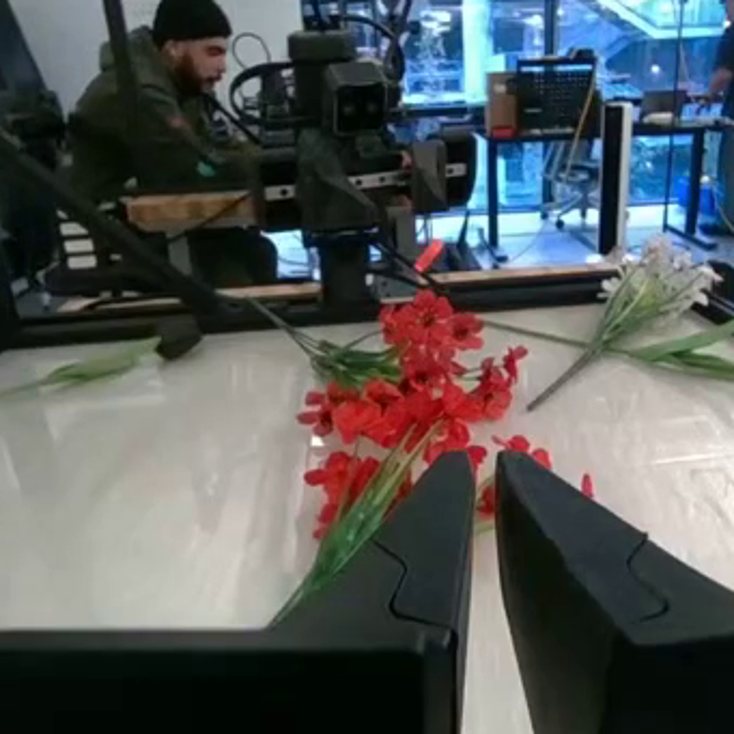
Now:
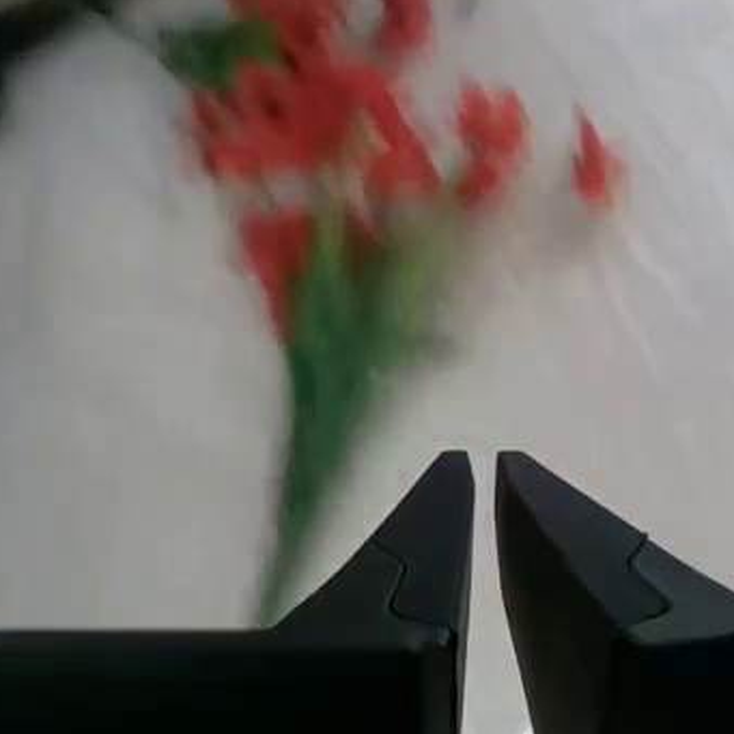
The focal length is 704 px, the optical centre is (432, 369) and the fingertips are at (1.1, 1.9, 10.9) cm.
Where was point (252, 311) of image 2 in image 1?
[309, 512]
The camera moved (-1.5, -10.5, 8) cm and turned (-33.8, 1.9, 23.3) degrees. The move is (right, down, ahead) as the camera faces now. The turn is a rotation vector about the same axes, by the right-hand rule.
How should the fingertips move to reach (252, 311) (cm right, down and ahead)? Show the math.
Same point in image 1: (309, 512)
Lens distortion: small
With the camera's turn undone = (309, 512) rotated by (33.8, -1.9, -23.3) degrees = (261, 138)
Shift in y = 138 - 311 = -173 px
Pixels from centre = 138 - 369 = -231 px
Depth = (focal length * move down - pixels from centre * move ahead) / shift = (704 * (-10.5) - (-231) * 8) / (-173) = (-7392 - (-1848)) / (-173) = -5544 / (-173) = 32.0 cm
Right of the camera = (x - centre x) * depth / focal length = (252 - 432) * 32.0 / 704 = -8.2 cm
Down from the camera = (y - centre y) * depth / focal length = (311 - 369) * 32.0 / 704 = -2.6 cm
From the fingertips = (right, down, depth) - fingertips = (-8.2, -2.6, 32.0) - (1.1, 1.9, 10.9) = (-9.3, -4.5, 21.1) cm
If I closed now, would that point be between the fingertips? no
